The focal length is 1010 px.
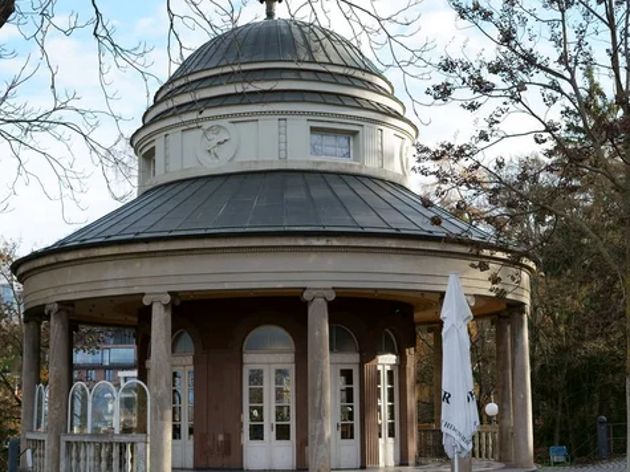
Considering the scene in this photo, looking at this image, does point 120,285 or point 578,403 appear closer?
point 120,285

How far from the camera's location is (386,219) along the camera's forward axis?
74.0ft

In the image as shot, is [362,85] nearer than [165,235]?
No

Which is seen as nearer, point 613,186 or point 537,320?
point 613,186

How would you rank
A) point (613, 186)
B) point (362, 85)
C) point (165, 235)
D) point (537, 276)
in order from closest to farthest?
point (613, 186) → point (165, 235) → point (362, 85) → point (537, 276)

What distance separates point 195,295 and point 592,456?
15.9 meters

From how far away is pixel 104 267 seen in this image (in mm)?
22202

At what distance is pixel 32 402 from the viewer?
24.9 m

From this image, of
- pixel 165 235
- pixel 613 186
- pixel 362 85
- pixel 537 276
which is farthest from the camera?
pixel 537 276

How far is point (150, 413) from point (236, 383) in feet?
11.7

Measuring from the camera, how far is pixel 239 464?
2376 cm

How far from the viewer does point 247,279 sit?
21001 millimetres

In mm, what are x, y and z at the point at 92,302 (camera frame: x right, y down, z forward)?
(-5376, 1616, 24151)

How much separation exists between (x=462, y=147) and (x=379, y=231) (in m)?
5.43

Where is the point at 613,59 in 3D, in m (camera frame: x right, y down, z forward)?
(4.43, -2.63, 15.04)

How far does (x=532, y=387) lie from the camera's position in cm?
3676

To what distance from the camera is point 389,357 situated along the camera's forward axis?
25383 mm

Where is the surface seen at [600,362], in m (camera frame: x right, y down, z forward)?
(9.97, 4.43, 35.34)

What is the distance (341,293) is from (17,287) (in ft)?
77.9

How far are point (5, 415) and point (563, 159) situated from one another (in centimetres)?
2686

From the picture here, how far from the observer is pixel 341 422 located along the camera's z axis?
24177 mm

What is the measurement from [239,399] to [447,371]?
9376mm

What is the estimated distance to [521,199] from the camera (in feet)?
53.9
